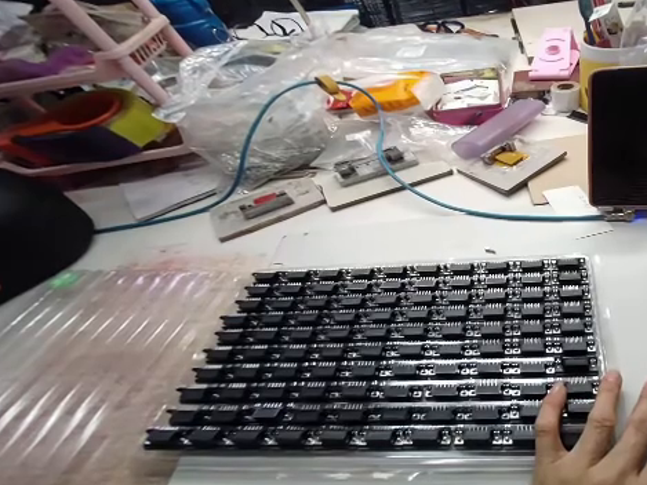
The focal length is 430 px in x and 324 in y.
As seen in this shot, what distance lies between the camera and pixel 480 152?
50.9cm

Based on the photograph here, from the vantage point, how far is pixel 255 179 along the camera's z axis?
2.195ft

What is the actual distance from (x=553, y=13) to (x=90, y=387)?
1130 millimetres

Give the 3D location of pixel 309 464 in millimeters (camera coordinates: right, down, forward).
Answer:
(-6, 196, 323)

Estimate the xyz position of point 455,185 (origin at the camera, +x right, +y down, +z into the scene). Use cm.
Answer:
(14.6, -9.2, 50.4)

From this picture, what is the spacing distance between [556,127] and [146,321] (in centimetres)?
53.0

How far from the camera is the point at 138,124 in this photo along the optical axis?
28.65 inches

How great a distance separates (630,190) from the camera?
0.333 metres

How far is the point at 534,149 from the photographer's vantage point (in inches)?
18.87

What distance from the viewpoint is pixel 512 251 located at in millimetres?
388

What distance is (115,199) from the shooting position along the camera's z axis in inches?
30.45

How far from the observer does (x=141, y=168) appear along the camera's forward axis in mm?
825

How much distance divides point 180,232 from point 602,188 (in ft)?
1.661

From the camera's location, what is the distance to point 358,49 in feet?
2.777

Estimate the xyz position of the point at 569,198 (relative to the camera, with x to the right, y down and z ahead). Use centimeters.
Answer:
(24.4, -6.4, 40.2)

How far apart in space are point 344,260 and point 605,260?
260 mm
